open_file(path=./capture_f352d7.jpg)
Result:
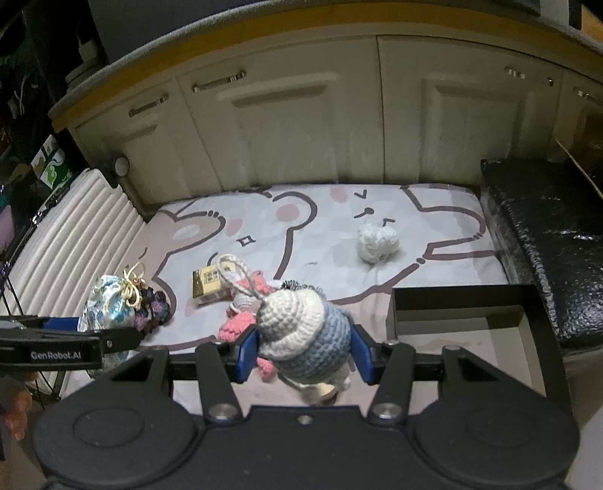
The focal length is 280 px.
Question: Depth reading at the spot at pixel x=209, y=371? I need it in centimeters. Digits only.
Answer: 7.3

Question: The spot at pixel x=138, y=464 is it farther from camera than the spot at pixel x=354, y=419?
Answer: No

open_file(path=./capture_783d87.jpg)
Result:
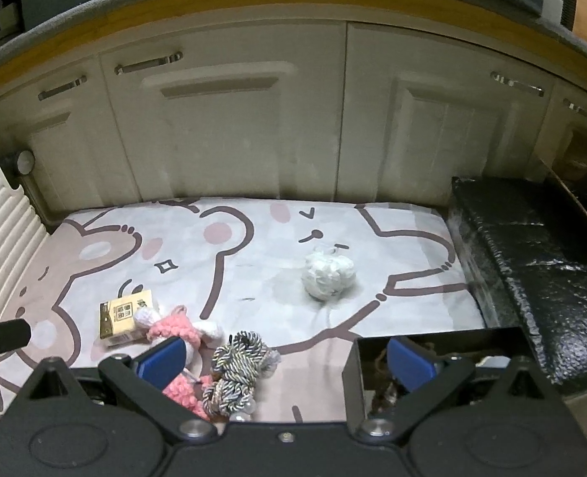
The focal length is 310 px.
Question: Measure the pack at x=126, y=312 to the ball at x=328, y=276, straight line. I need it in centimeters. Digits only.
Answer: 22.6

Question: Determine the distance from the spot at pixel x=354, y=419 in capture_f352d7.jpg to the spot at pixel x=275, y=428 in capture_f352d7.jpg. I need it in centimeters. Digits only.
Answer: 1.7

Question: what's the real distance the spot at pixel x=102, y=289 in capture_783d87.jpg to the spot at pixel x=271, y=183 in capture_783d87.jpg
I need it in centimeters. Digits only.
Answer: 28.5

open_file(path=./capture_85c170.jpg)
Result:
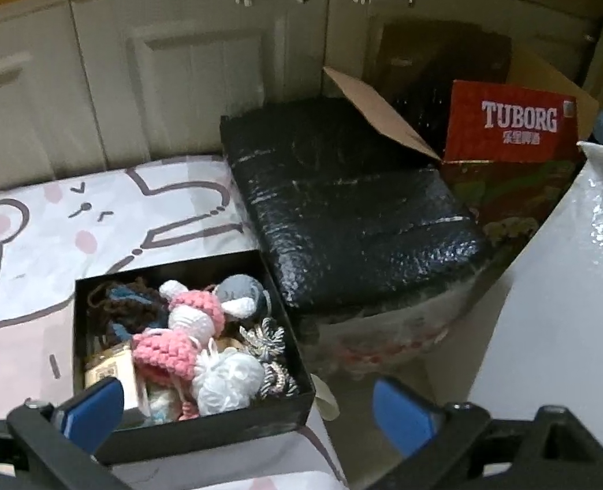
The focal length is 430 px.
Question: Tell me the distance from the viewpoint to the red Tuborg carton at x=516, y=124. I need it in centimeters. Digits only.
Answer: 46.8

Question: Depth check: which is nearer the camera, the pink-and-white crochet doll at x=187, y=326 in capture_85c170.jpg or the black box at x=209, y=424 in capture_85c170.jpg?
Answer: black box

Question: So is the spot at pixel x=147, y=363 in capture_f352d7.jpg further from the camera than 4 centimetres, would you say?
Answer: Yes

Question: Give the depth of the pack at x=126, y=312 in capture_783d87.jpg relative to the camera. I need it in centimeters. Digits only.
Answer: 29.8

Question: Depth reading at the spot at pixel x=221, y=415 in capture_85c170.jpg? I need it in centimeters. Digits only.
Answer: 29.4

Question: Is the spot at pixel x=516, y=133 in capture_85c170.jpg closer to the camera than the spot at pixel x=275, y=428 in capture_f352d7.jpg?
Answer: No

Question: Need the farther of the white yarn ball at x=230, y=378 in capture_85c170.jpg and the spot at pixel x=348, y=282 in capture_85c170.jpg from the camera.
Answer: spot at pixel x=348, y=282 in capture_85c170.jpg

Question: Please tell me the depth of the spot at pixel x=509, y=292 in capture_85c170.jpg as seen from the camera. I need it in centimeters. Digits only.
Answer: 43.7

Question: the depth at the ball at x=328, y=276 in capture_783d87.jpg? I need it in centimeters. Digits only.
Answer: 32.5

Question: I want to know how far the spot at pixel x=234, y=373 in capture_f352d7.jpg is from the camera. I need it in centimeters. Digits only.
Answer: 9.1

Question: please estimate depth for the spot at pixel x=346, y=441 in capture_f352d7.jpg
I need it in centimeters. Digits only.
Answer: 4.7

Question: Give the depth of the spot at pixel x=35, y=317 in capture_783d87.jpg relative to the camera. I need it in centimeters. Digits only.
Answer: 28.7

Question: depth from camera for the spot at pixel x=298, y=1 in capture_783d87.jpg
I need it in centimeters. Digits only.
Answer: 28.0

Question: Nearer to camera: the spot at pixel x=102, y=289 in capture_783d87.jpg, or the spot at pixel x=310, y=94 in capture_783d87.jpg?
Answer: spot at pixel x=102, y=289 in capture_783d87.jpg

